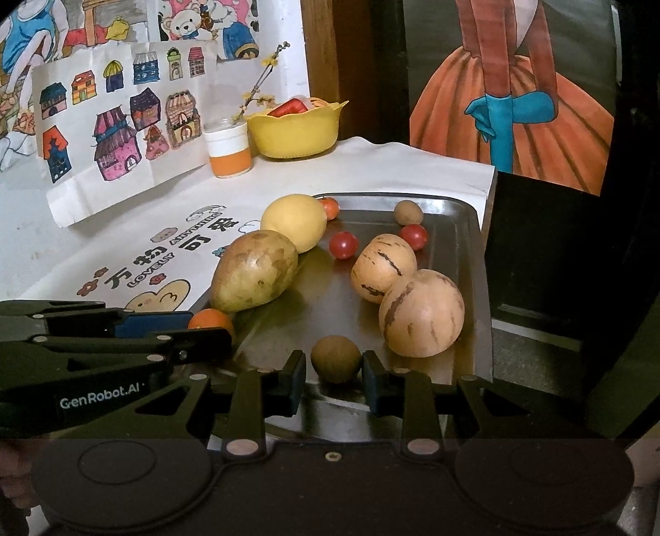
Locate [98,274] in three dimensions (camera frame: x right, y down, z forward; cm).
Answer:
(-28.2, -1.2, 29.4)

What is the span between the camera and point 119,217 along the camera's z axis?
401 millimetres

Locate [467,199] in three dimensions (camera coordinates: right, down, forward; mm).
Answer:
(164, -104, 343)

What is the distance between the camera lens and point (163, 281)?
27.1 centimetres

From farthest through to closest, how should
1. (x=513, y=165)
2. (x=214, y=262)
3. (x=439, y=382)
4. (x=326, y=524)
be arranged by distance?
1. (x=513, y=165)
2. (x=214, y=262)
3. (x=439, y=382)
4. (x=326, y=524)

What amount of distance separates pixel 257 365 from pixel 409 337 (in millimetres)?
94

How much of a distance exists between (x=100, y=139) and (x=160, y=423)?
1.561ft

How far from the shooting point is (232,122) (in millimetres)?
485

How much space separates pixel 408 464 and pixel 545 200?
0.93 meters

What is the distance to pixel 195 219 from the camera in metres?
0.39

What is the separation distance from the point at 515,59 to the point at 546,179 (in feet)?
1.12

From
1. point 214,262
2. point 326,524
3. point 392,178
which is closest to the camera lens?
point 326,524

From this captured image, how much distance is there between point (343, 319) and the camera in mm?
210

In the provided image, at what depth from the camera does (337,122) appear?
21.53 inches

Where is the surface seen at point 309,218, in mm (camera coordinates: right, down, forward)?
(-20, -56, 259)

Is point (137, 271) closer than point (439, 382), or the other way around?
point (439, 382)

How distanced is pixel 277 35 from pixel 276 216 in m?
0.62

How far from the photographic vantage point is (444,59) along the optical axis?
61.1 cm

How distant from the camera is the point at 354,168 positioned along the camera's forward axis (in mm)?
492

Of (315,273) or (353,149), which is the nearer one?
(315,273)

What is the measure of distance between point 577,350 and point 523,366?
0.27m

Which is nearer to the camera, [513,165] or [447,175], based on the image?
[447,175]

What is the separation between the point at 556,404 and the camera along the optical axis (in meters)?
0.70
